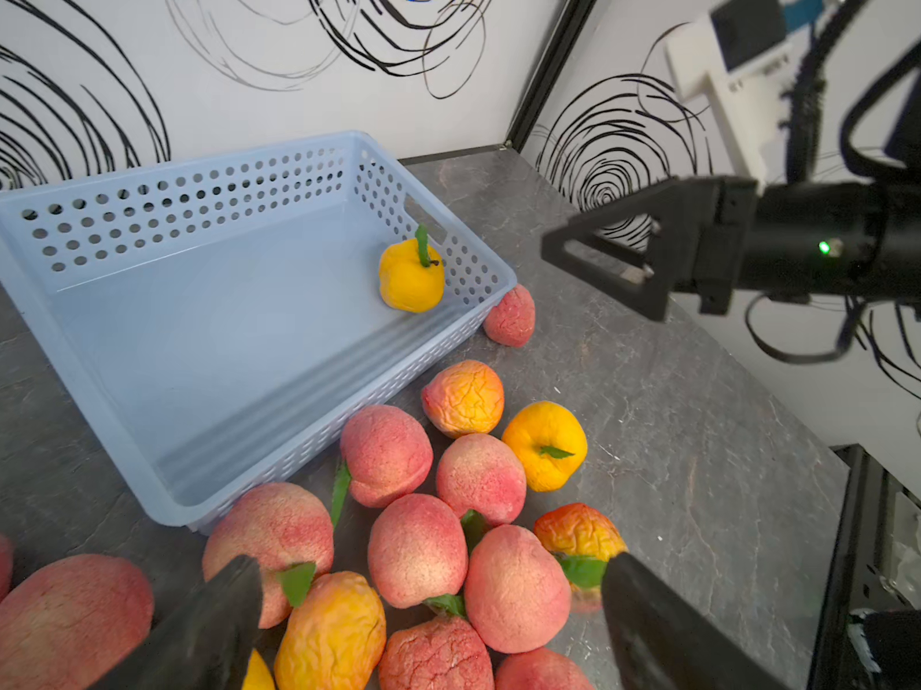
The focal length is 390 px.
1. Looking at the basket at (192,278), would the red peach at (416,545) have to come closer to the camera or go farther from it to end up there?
farther
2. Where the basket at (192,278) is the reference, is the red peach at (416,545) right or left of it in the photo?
right
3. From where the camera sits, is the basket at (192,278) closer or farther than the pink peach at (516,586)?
farther
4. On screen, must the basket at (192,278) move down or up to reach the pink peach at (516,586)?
down
